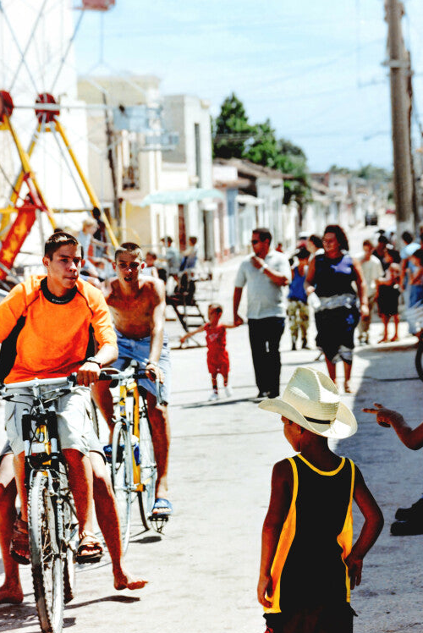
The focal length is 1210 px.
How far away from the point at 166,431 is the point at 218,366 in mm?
5365

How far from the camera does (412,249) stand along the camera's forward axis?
19450 millimetres

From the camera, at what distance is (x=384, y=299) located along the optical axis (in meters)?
18.1

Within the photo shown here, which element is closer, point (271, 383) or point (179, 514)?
point (179, 514)

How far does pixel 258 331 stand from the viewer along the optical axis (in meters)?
12.2

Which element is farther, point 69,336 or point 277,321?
point 277,321

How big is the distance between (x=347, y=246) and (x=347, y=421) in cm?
804

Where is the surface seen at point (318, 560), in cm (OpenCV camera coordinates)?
(33, 76, 375)

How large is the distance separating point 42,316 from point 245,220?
6326 cm

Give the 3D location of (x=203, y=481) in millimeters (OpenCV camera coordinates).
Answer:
(-57, 1164, 8512)

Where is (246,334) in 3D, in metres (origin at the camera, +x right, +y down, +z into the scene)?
(0.61, 0.31, 20.86)

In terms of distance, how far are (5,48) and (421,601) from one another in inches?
1125

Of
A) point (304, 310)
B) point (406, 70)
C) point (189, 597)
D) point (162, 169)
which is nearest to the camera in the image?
point (189, 597)

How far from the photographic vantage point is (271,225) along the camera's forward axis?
78.0 m

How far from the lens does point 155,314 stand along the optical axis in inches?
290

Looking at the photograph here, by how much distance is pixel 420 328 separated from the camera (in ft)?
43.1

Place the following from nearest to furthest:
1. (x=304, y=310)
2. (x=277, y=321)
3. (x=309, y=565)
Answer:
(x=309, y=565), (x=277, y=321), (x=304, y=310)

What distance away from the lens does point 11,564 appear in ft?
18.9

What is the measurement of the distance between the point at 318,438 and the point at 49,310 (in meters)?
2.29

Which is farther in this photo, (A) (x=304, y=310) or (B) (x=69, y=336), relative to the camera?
(A) (x=304, y=310)

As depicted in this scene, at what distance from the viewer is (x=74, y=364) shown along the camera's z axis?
5844 mm

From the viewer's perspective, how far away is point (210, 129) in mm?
59237

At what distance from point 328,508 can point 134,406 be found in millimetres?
3329
